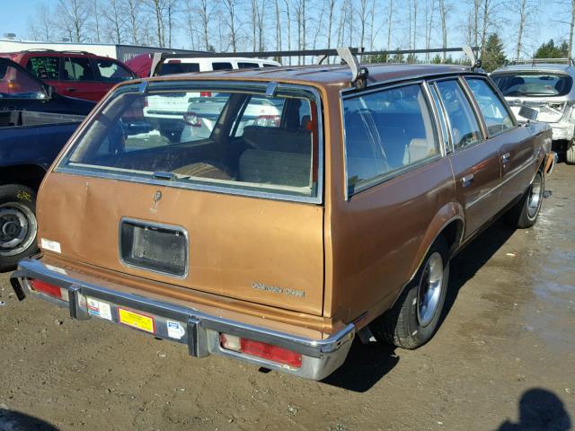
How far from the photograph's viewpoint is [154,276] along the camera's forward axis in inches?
111

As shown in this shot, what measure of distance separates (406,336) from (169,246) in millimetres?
1519

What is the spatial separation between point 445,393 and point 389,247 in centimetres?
98

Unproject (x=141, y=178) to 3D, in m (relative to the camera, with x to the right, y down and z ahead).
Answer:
(-0.76, -0.19, 2.90)

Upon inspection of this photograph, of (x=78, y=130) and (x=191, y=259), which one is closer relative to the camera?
(x=191, y=259)

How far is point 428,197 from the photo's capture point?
3.14 metres

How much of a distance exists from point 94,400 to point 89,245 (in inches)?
32.9

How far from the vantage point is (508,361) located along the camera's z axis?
11.3ft

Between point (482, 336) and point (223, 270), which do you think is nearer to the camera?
point (223, 270)

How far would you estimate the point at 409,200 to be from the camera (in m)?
2.95

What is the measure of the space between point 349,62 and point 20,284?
2263 mm

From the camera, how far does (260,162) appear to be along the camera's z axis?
113 inches

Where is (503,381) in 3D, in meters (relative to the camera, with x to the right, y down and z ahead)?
(1.25, 0.96, 3.22)

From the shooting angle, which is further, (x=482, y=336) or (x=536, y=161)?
(x=536, y=161)

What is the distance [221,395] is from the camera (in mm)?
3078

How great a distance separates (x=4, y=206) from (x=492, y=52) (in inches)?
940

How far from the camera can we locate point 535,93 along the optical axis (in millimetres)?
9766

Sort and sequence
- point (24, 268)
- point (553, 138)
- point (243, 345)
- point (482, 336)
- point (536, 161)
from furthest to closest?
point (553, 138)
point (536, 161)
point (482, 336)
point (24, 268)
point (243, 345)

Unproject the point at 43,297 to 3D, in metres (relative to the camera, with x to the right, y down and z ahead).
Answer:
(-1.38, 0.47, 3.16)

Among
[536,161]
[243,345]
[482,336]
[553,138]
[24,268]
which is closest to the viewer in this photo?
[243,345]

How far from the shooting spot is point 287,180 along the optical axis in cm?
264

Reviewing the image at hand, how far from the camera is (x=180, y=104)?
342cm

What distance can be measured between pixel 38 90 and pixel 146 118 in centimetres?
449
